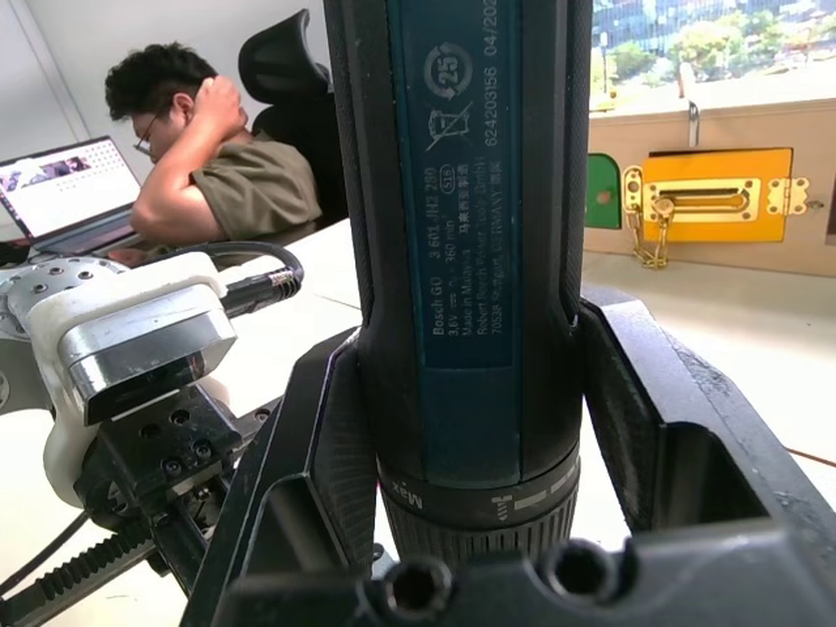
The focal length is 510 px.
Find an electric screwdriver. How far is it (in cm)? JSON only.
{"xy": [463, 123], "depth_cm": 6.3}
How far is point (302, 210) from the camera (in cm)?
92.3
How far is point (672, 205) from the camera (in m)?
0.395
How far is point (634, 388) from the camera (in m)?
0.063
